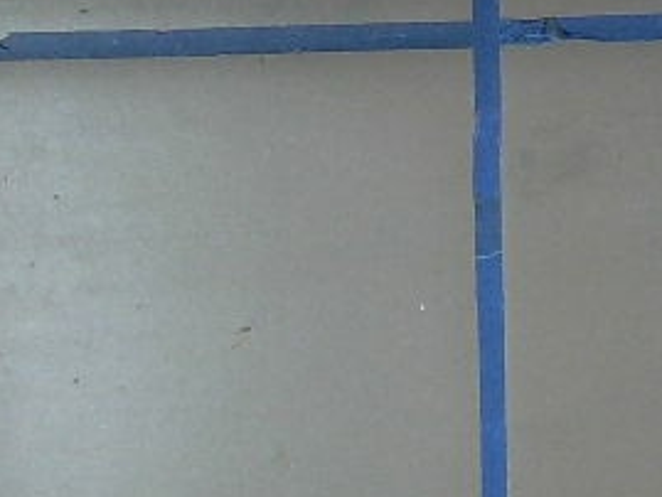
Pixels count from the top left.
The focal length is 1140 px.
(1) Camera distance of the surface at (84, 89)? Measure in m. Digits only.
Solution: 0.429
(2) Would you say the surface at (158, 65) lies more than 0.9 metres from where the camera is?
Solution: Nope
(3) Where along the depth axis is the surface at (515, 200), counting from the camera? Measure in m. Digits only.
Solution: 0.428
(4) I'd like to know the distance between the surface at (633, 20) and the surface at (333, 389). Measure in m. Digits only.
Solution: 0.181
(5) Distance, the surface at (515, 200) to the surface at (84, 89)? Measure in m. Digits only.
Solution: 0.165
